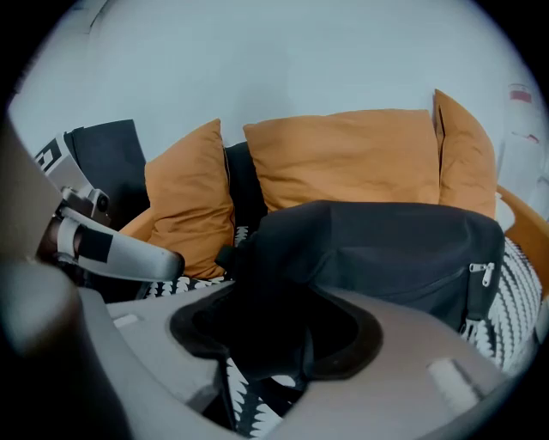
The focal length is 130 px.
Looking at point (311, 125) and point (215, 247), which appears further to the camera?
point (215, 247)

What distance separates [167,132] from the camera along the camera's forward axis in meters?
0.429

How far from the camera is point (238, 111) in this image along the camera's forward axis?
1.203ft

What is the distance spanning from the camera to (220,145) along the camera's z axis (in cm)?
35.7

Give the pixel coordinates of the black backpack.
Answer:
[386, 250]

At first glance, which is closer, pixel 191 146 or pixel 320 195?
pixel 320 195

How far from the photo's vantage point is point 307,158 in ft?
0.767

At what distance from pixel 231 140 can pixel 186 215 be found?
31.2 cm

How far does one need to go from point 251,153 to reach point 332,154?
0.610 feet

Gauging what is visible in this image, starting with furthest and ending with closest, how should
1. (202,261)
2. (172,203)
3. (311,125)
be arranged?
1. (172,203)
2. (202,261)
3. (311,125)

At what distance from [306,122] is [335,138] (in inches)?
2.74

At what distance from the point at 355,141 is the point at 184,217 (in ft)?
1.532

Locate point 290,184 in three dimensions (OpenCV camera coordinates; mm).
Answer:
(32, -74, 263)

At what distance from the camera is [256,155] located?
28.6cm

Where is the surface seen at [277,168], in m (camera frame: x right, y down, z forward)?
(0.005, -0.110, 0.265)

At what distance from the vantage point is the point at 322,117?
0.217m

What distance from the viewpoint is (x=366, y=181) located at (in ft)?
0.702

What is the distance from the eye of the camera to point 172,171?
34.0cm
